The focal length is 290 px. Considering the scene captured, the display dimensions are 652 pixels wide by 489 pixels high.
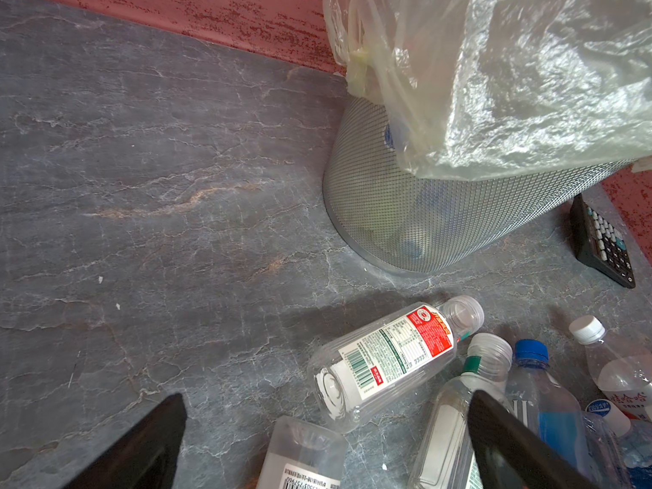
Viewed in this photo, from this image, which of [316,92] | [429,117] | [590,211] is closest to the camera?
[429,117]

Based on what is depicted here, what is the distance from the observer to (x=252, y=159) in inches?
14.46

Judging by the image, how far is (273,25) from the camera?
0.458 m

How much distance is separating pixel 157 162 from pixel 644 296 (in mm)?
778

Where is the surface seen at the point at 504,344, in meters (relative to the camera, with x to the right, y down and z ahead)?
(0.187, 0.098, 0.300)

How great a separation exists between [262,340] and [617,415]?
383 mm

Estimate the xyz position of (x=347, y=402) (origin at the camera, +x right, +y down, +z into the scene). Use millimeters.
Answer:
(16, 108, 211)

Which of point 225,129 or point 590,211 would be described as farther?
point 590,211

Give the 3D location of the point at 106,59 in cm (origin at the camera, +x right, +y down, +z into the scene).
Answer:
(-27.9, -22.0, 36.6)

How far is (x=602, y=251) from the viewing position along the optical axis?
18.50 inches

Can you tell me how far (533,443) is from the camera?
70mm

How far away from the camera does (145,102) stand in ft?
1.165

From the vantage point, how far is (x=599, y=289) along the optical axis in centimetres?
46.7

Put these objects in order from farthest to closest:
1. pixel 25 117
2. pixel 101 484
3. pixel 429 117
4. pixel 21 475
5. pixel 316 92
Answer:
pixel 316 92
pixel 25 117
pixel 21 475
pixel 429 117
pixel 101 484

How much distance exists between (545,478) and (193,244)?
30.1cm

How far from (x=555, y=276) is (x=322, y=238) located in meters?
0.380

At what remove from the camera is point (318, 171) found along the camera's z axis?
15.50 inches

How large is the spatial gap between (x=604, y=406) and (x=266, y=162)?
47.2 cm

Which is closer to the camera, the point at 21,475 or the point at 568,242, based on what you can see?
the point at 21,475

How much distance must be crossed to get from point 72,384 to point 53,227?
134 millimetres

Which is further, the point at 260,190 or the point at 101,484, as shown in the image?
the point at 260,190

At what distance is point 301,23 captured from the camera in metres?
0.457

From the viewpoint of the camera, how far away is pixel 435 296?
361mm
